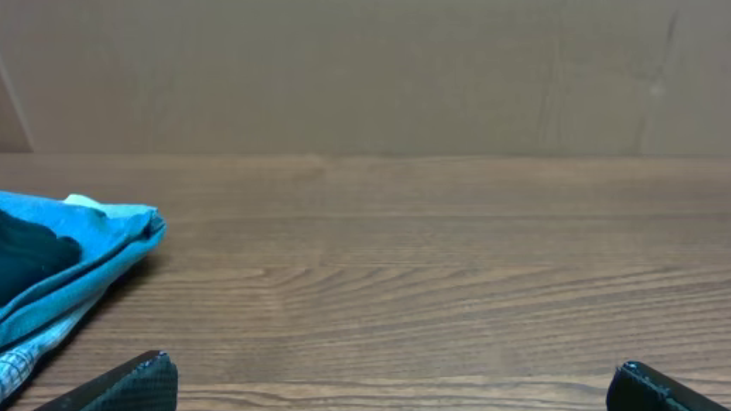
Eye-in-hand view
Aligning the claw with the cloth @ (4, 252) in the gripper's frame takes 25.0 cm to the left and 7.6 cm down.
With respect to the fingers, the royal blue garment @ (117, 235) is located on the left.
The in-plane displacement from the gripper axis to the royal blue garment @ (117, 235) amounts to 21.8 cm to the left and 9.8 cm down.
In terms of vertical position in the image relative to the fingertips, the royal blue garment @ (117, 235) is further up.
